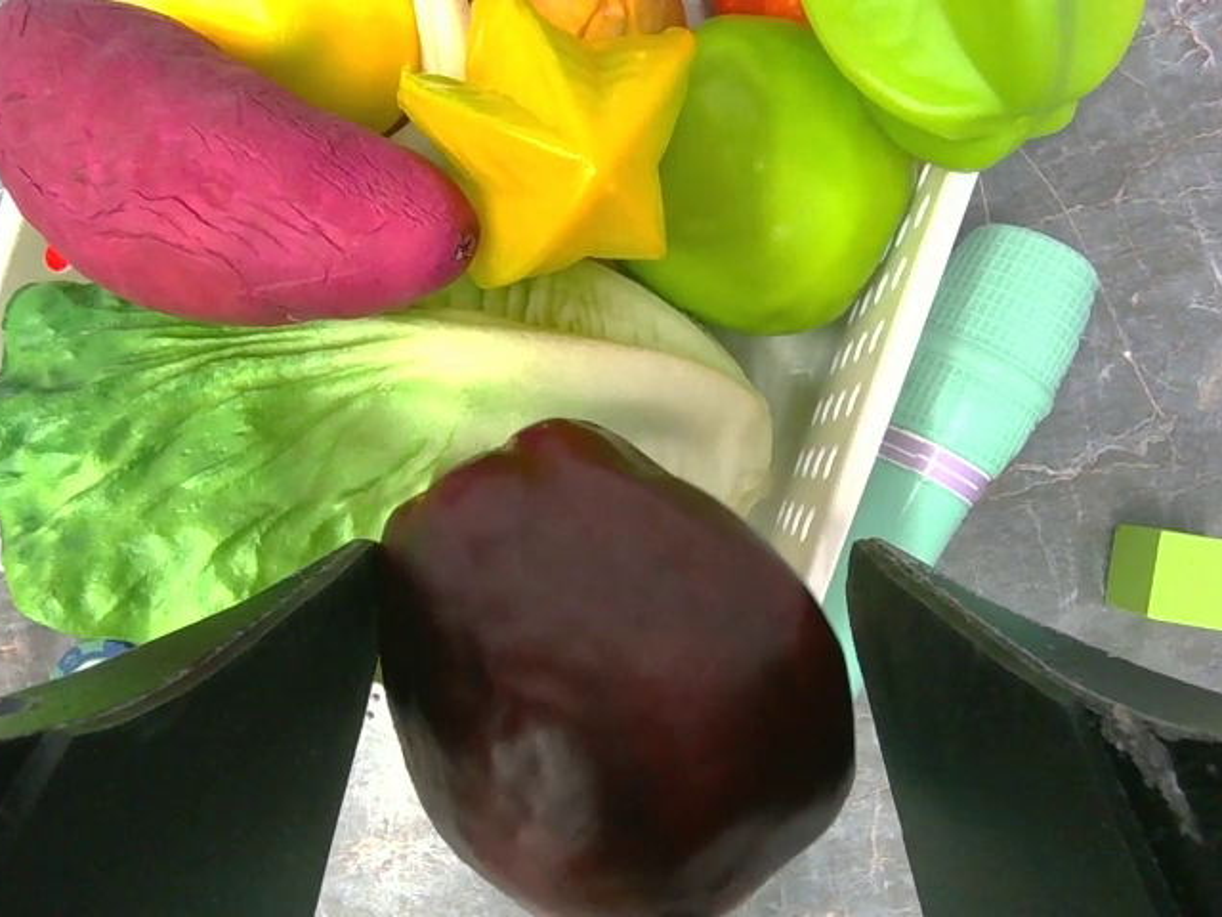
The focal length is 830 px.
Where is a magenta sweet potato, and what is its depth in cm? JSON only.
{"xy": [237, 209], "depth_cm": 13.5}
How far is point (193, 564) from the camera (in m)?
0.157
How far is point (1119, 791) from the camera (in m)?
0.068
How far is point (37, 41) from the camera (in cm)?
14.4
